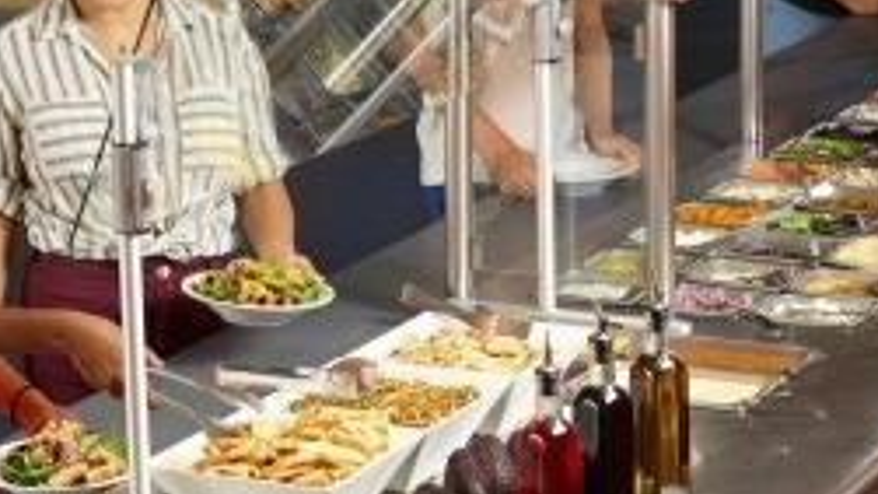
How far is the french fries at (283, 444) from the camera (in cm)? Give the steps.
Opposite edges: (204, 444), (391, 444)
Actual span ≈ 21.4 cm
Apparent span = 391 - 204 = 187 px
Focal length ≈ 3020 px
Distance from the camera = focal length × actual span / apparent span = 3020 × 21.4 / 187 = 345.6 cm
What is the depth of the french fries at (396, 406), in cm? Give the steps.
Opposite edges: (291, 409), (478, 394)
Actual span ≈ 22.8 cm
Apparent span = √((478 - 291)² + (409 - 394)²) = 188 px
Distance from the camera = focal length × actual span / apparent span = 3020 × 22.8 / 188 = 366.3 cm
